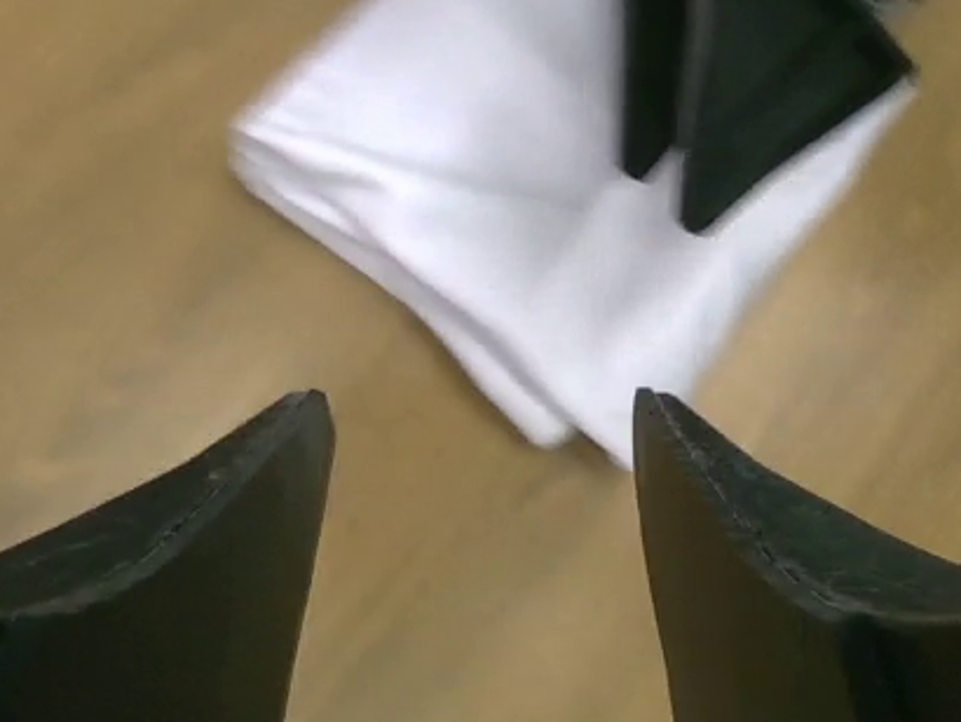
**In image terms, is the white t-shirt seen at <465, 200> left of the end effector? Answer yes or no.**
Yes.

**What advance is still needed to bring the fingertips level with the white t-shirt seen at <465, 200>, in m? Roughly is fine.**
0.16 m.

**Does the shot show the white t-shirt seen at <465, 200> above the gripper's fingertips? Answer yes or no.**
Yes.

